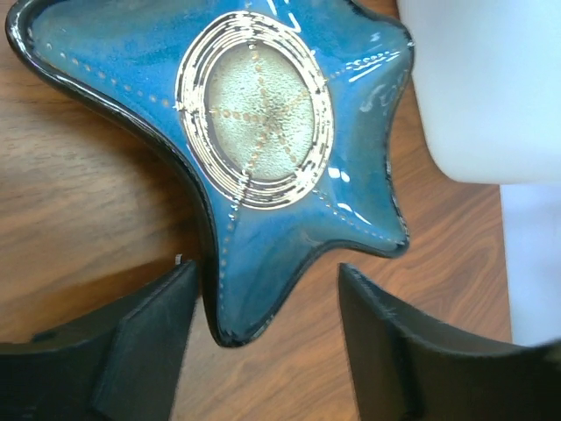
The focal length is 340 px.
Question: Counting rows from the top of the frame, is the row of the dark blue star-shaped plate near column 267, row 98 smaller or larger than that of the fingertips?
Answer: Smaller.

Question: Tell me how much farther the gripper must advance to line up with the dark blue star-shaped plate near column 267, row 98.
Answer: About 9.0 centimetres.

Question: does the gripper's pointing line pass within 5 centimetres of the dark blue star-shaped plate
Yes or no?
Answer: yes

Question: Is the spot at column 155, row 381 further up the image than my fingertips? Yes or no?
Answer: No.

